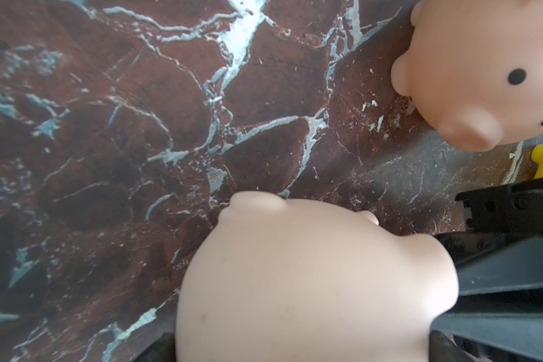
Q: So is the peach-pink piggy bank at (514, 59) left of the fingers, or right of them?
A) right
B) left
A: A) right
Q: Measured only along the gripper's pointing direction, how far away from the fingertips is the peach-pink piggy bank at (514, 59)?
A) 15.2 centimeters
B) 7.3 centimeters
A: B) 7.3 centimeters
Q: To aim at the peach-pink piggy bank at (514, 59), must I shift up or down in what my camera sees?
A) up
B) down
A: A) up
